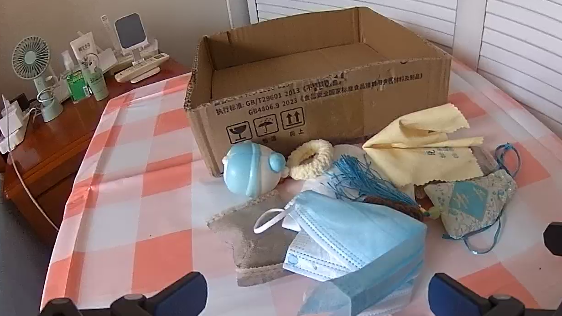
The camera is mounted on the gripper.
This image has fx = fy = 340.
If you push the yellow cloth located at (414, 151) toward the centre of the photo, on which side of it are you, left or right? right
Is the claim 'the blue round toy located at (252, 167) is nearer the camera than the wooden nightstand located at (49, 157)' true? yes
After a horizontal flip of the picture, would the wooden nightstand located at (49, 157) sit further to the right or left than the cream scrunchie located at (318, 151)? right
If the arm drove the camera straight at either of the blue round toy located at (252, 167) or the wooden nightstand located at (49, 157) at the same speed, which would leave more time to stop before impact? the wooden nightstand
